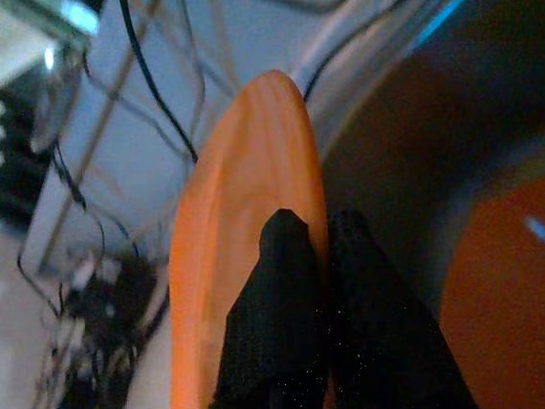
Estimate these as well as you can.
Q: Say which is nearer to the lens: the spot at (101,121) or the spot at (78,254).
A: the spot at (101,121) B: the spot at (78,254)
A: A
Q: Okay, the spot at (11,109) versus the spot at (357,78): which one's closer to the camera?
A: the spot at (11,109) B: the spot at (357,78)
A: B
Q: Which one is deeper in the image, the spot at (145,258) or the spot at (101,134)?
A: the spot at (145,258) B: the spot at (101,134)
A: A
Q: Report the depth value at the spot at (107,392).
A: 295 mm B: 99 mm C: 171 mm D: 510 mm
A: D
